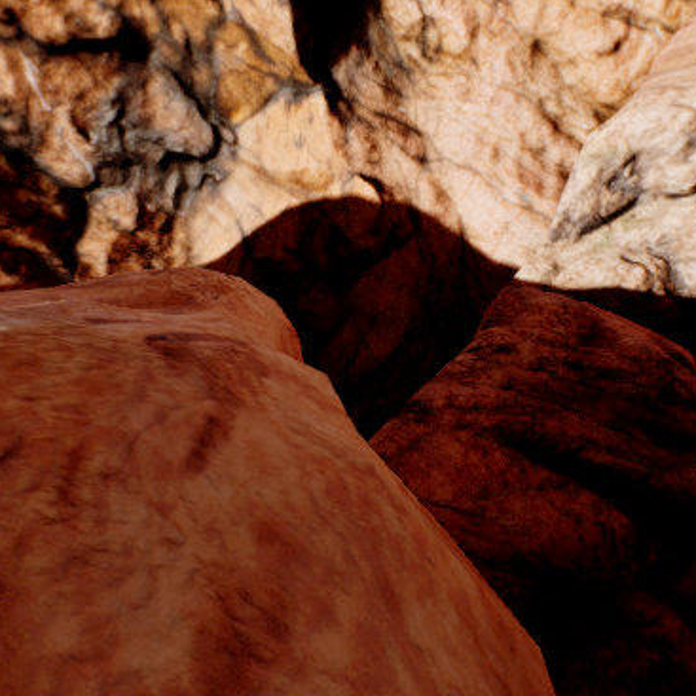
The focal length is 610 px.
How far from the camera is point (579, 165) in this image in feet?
41.3

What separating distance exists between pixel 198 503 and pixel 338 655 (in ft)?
2.08

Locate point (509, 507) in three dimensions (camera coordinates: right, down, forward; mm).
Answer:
(2263, 2163, 8545)

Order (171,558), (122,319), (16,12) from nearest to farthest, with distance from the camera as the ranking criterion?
(171,558), (122,319), (16,12)

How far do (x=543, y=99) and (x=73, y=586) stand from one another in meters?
16.1

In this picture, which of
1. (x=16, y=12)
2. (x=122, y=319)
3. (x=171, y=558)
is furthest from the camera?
(x=16, y=12)

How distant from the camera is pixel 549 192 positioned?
1447 centimetres

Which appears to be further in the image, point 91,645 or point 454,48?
point 454,48

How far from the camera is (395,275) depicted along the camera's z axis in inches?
555

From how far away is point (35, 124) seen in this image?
15.8 m

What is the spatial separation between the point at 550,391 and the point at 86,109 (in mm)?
13578

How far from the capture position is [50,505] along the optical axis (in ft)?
5.91

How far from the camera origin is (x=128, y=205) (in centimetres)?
1701

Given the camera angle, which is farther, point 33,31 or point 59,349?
point 33,31

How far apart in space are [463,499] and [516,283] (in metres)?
5.42

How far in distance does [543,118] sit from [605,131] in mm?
2758

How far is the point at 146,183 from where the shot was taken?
17188mm

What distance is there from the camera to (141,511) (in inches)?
75.0

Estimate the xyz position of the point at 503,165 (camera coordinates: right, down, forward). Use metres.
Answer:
(3.90, -4.57, 14.50)

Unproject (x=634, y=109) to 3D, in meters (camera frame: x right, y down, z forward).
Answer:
(6.21, -5.19, 12.27)

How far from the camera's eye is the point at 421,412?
10.7m

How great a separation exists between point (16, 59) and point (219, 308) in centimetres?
1201
